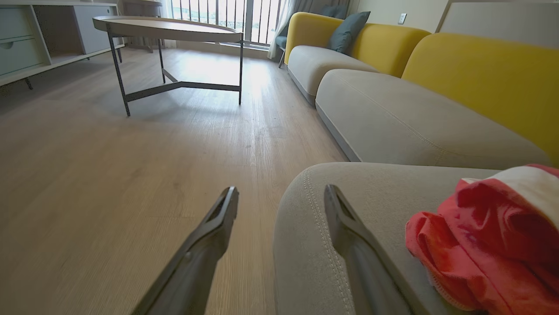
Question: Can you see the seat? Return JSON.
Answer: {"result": true}

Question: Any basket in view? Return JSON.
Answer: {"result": false}

